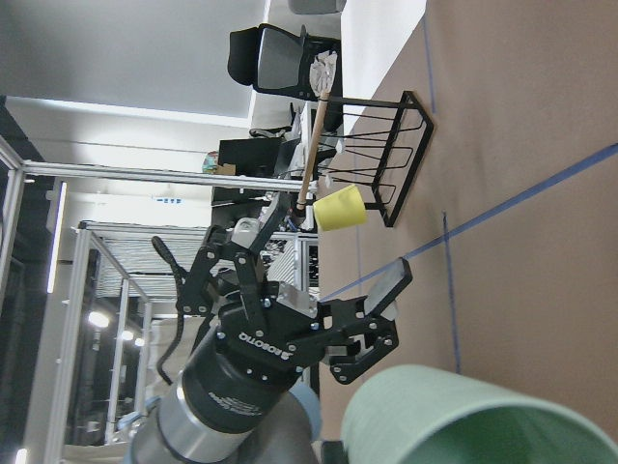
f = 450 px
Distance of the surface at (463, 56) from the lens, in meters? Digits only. 0.643
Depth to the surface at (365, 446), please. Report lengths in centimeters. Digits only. 19.2
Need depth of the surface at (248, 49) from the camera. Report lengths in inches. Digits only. 125.6
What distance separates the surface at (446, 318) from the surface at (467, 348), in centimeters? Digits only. 6.7
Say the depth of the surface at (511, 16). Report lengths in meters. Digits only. 0.540
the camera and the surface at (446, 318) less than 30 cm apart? No
